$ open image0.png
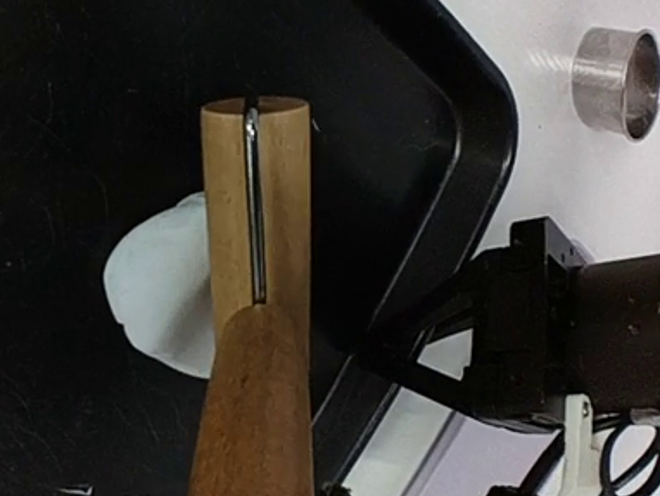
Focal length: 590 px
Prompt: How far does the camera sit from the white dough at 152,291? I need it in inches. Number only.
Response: 7.4

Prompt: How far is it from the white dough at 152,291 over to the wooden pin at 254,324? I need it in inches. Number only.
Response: 2.5

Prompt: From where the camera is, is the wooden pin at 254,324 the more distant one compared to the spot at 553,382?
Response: No.

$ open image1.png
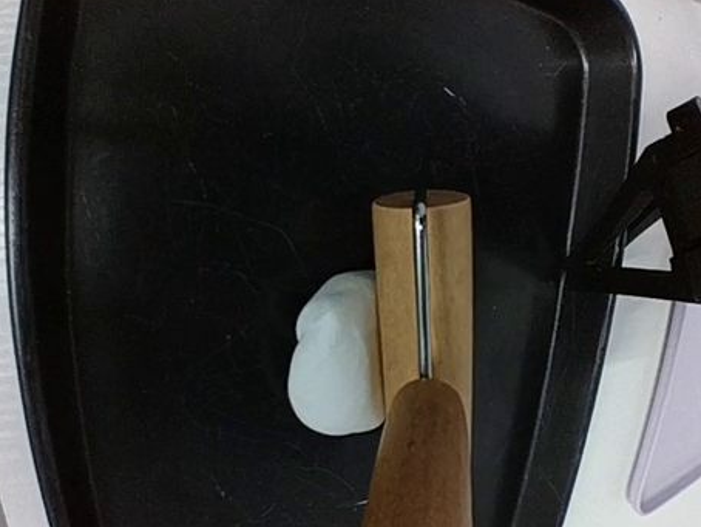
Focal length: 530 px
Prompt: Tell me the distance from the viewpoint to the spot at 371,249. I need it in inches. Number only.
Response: 7.5

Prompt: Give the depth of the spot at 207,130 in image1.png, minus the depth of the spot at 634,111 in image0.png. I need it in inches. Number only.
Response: -7.8

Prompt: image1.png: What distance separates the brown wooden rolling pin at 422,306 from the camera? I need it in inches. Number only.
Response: 6.0

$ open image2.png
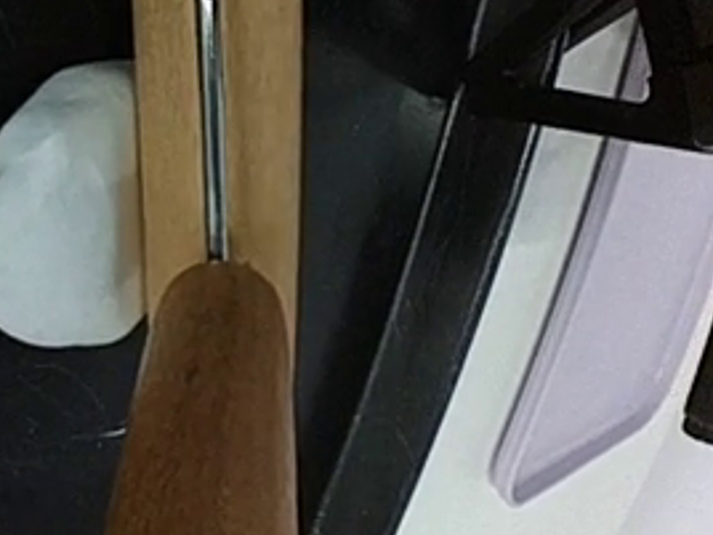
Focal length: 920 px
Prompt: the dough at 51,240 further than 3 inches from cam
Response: Yes.

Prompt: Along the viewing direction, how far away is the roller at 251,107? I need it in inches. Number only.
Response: 6.0

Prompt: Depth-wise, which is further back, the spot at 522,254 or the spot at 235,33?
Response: spot at 522,254

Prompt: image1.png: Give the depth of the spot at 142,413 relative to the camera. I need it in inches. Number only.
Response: 6.4

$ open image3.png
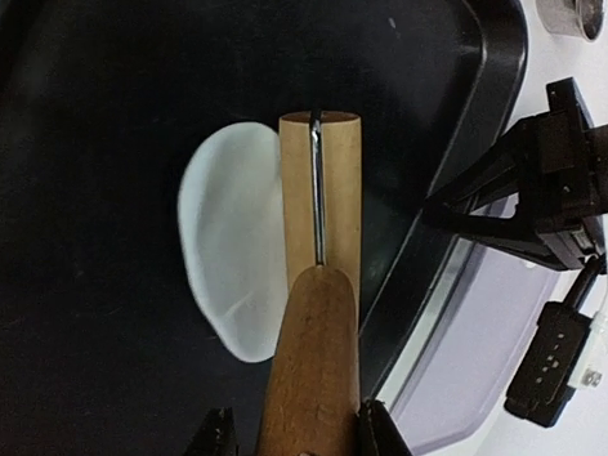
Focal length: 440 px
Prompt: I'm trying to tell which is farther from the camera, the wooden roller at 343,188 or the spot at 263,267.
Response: spot at 263,267

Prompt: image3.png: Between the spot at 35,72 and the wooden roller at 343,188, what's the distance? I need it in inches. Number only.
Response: 4.3

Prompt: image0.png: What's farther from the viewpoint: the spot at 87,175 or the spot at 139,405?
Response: spot at 139,405

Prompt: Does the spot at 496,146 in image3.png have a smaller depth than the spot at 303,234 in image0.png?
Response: No.

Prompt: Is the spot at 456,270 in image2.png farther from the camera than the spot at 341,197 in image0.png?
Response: Yes.

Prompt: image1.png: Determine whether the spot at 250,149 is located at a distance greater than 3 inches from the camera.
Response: Yes.

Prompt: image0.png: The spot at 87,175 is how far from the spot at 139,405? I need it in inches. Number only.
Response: 3.6

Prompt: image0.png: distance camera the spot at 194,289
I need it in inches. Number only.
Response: 7.6

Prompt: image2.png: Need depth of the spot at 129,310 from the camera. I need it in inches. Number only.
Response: 7.1

